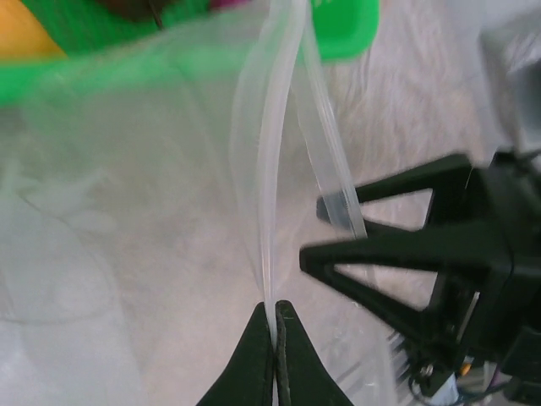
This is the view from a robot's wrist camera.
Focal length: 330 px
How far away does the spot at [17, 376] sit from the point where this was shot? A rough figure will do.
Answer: roughly 7 inches
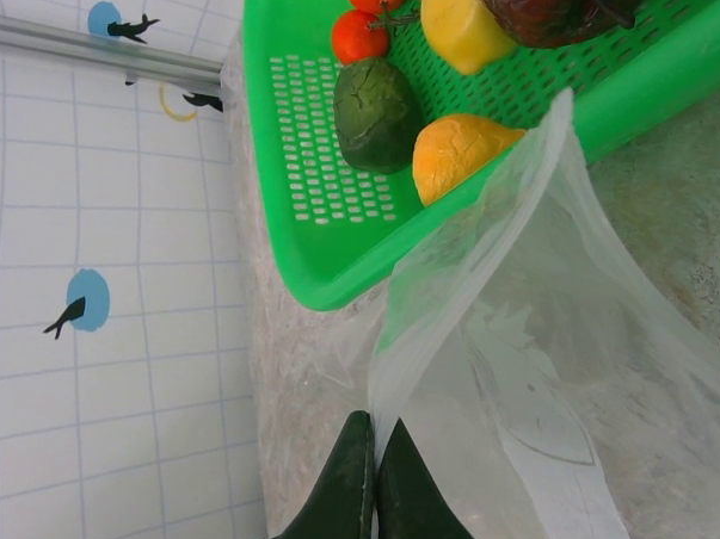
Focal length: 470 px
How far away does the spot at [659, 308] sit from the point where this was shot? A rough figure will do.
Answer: roughly 8 inches
